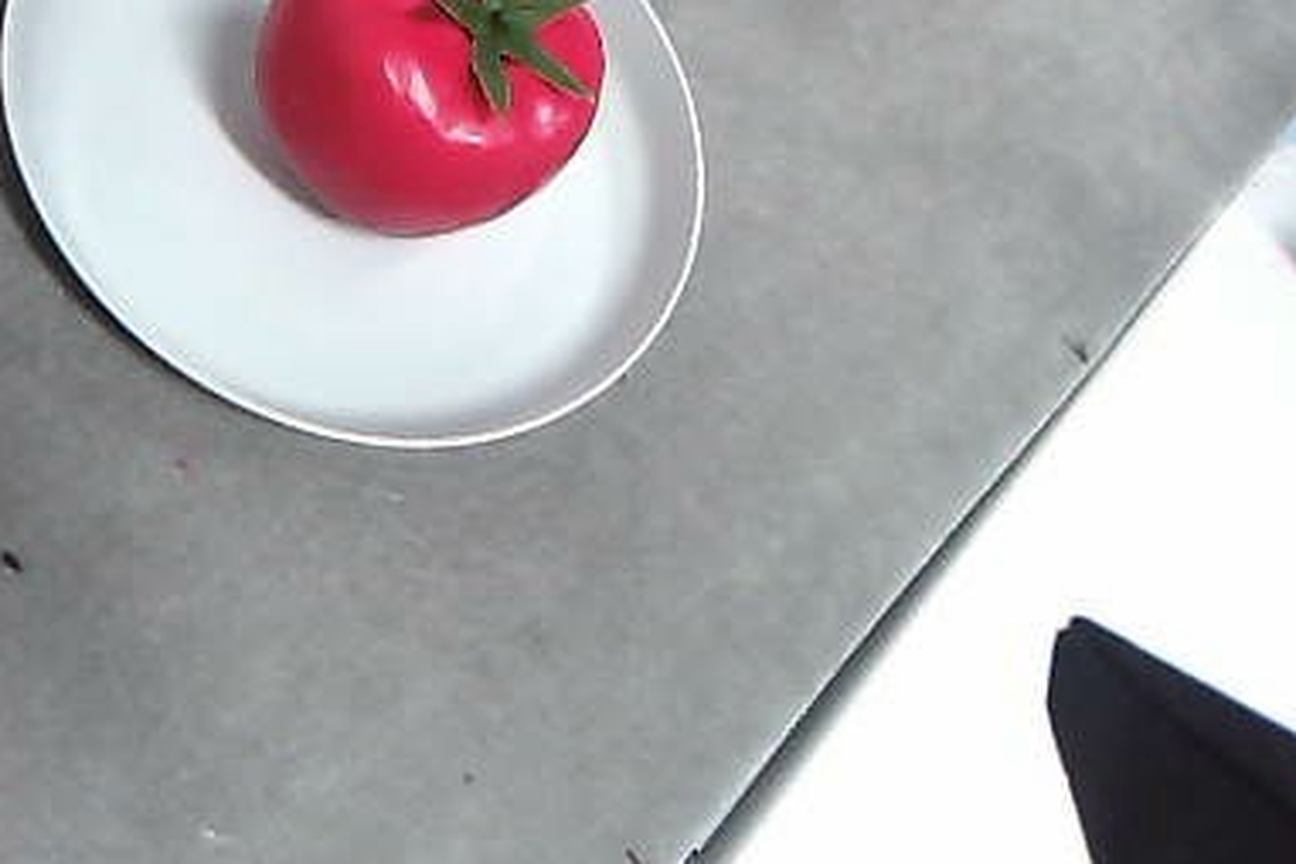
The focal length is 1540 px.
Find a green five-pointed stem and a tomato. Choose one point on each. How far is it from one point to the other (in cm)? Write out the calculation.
Green five-pointed stem: pixel (501, 22), depth ~ 36.6 cm
Tomato: pixel (426, 59), depth ~ 35.9 cm
Difference in the image plane ~ 2.0 cm
Depth difference = 36.6 - 35.9 = 0.7 cm
Total distance = sqrt(difference in the image plane**2 + depth difference**2) = sqrt(2.0**2 + 0.7**2) = 2.1 cm
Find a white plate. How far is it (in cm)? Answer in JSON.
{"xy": [341, 331], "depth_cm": 38.4}
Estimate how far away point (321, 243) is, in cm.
39.2
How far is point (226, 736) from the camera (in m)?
0.339
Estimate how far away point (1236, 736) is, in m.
0.099
